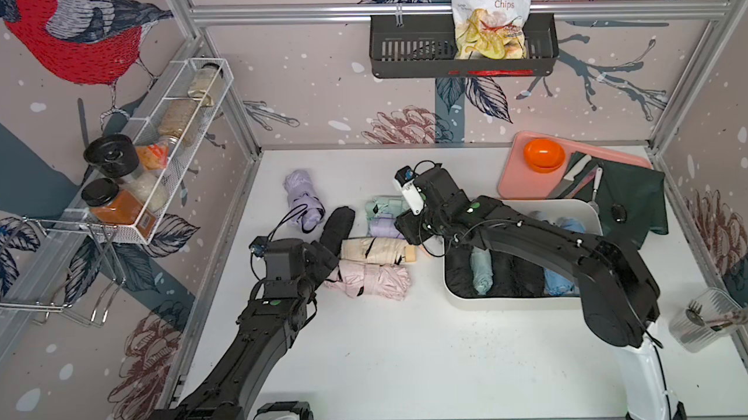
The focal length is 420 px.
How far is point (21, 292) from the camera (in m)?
0.554
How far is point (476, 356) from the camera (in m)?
0.853
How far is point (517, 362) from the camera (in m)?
0.850
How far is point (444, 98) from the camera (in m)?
1.180
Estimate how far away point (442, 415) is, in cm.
78.3
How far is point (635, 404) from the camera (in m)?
0.638
